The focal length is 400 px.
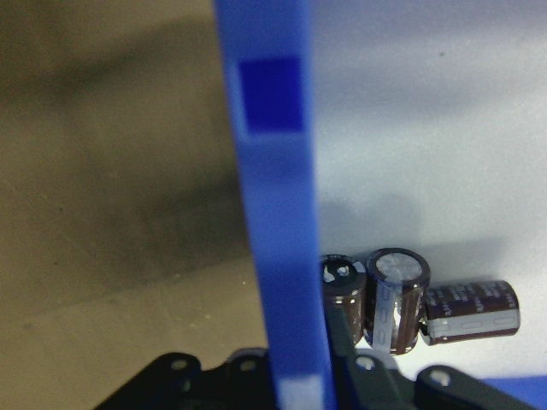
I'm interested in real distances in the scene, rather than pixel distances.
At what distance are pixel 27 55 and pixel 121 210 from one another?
0.099 meters

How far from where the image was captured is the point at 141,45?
212 millimetres

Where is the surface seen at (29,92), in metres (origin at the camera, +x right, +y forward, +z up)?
(-0.130, 0.207, 0.059)

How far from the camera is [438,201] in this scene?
266 millimetres

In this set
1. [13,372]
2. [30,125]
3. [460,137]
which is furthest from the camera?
[13,372]

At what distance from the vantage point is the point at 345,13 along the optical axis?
0.210 meters

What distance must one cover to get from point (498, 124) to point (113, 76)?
22.7cm

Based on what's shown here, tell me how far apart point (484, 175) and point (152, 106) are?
21.2 centimetres

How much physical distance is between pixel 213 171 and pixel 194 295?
0.334ft

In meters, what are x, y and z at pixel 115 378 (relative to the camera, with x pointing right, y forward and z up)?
(-0.130, 0.318, -0.140)

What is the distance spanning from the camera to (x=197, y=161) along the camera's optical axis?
9.88 inches

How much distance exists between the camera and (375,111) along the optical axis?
9.27 inches

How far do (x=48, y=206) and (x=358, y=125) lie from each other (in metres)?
0.193

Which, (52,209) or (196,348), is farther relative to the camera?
(196,348)

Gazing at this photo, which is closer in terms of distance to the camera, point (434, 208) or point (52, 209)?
point (52, 209)

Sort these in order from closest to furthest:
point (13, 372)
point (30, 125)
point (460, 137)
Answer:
point (30, 125) < point (460, 137) < point (13, 372)

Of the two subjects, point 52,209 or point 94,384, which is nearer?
point 52,209

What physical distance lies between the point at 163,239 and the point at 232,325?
10.1cm

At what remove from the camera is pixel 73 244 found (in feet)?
0.833

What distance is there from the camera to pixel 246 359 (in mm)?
117

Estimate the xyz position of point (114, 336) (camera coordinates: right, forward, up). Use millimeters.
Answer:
(-122, 297, -98)

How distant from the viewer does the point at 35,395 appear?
303 mm

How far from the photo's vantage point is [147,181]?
24.8cm
